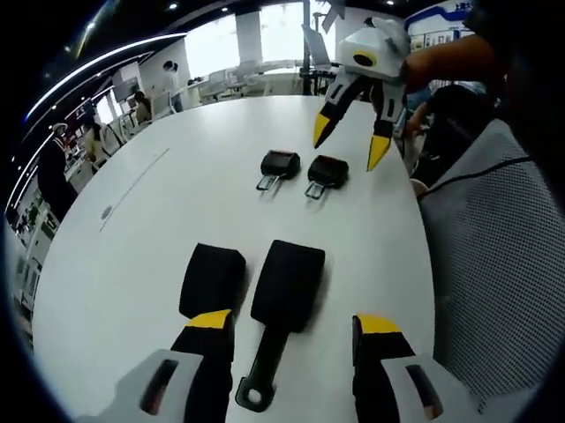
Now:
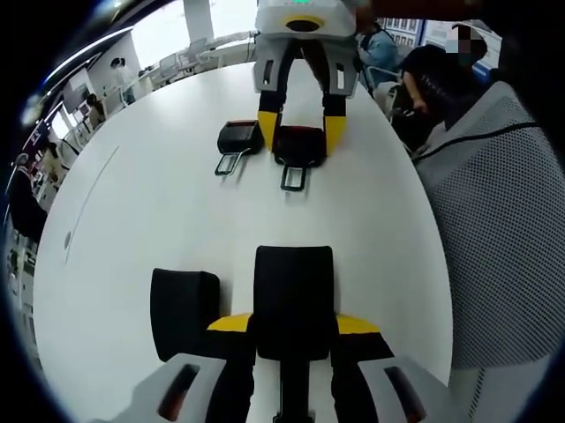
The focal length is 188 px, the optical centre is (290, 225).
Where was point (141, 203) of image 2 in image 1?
[188, 198]
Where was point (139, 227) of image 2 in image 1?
[184, 216]
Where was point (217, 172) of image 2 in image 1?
[258, 187]
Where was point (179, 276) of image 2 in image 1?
[217, 251]
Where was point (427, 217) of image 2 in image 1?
[422, 242]
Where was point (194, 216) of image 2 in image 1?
[233, 216]
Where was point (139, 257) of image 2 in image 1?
[179, 239]
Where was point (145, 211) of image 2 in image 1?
[190, 205]
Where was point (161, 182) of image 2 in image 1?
[207, 186]
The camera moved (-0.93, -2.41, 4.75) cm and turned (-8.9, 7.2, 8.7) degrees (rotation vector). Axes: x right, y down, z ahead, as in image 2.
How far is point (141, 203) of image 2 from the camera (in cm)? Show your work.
Match in image 1: (188, 198)
Lens distortion: too large to triangulate
Depth by eye ≈ 17.6 cm
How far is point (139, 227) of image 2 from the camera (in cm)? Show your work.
Match in image 1: (184, 216)
Lens distortion: too large to triangulate
Depth by eye ≈ 16.1 cm
